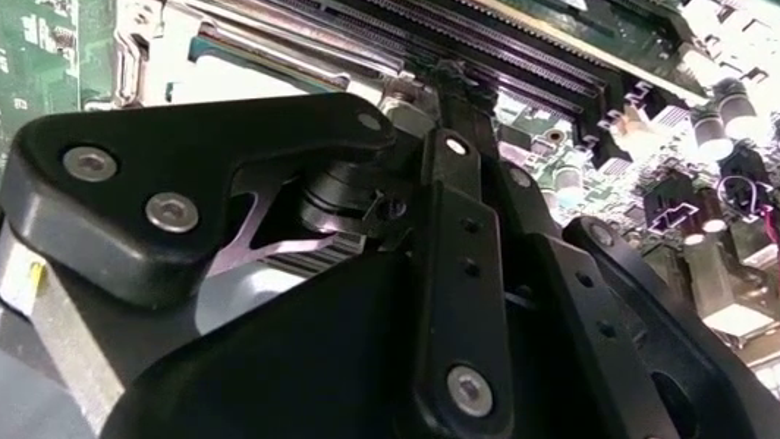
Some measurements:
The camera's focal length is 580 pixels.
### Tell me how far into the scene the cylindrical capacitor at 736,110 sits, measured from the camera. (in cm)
14.3 cm

